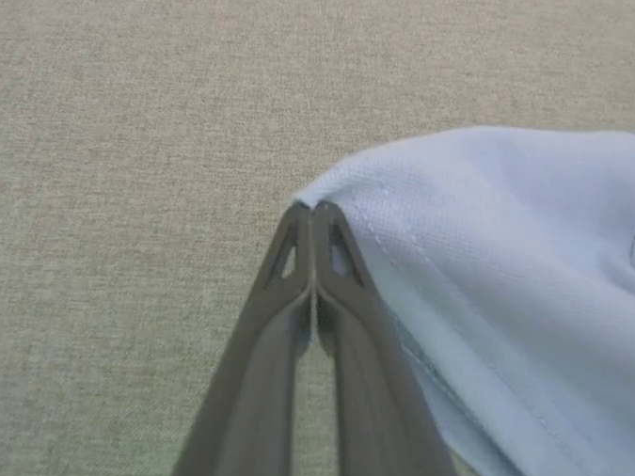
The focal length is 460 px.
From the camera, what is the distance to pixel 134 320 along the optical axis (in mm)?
141

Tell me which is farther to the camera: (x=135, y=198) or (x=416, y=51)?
(x=416, y=51)

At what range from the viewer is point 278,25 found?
204mm

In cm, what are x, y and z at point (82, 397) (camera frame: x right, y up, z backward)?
(-6.7, -4.5, -13.1)

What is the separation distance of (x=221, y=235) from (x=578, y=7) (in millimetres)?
221

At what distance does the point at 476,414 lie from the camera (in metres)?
0.126

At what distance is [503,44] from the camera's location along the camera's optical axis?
0.684 ft

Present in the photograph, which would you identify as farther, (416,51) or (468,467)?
(416,51)

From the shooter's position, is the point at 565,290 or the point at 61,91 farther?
the point at 61,91

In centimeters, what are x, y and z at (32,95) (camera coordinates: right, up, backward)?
(-11.8, 5.9, -17.7)

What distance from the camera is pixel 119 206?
0.156m

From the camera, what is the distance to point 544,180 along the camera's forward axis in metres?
0.135

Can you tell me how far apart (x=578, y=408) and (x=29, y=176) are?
189 mm

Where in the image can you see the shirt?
(525, 228)

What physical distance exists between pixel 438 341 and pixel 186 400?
0.071 meters

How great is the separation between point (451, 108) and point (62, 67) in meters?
0.166

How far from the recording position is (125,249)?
0.150m

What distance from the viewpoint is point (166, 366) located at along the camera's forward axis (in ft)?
0.447
